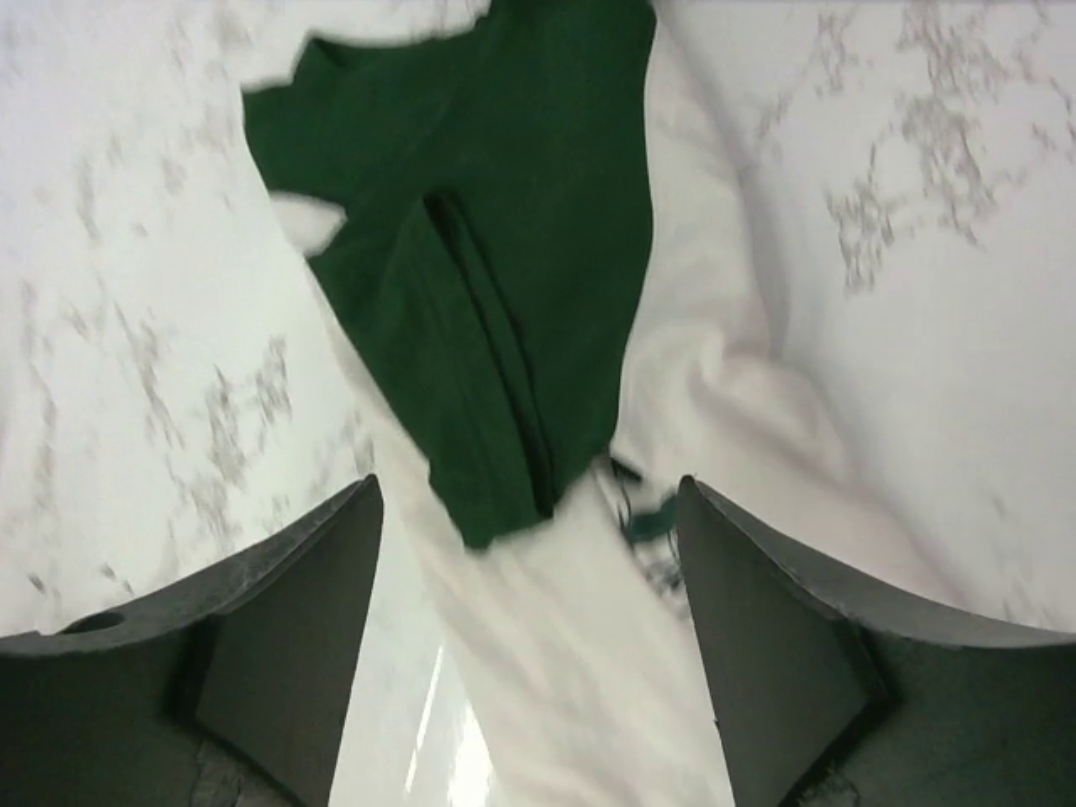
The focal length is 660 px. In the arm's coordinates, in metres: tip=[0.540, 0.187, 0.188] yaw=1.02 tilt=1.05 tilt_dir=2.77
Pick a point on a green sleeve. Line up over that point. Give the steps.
Green sleeve: pixel (488, 219)
Where the gripper would land: (637, 502)
Offset right in the image ≈ -0.071 m
Offset up in the image ≈ 0.144 m
Image right, in the arm's axes = (cos(yaw), sin(yaw)) = (cos(1.02), sin(1.02)) = (0.523, 0.852)
Image up, in the arm's axes = (-sin(yaw), cos(yaw)) = (-0.852, 0.523)
Move = offset right * image right + offset up * image up = -0.071 * (0.523, 0.852) + 0.144 * (-0.852, 0.523) = (-0.160, 0.015) m
Target = tip + move = (0.540, 0.187) + (-0.160, 0.015) = (0.380, 0.202) m
Distance to move = sqrt((-0.160)^2 + 0.015^2) = 0.161 m
Lined up before moving (within 0.02 m)? 0.161 >= 0.02, so no
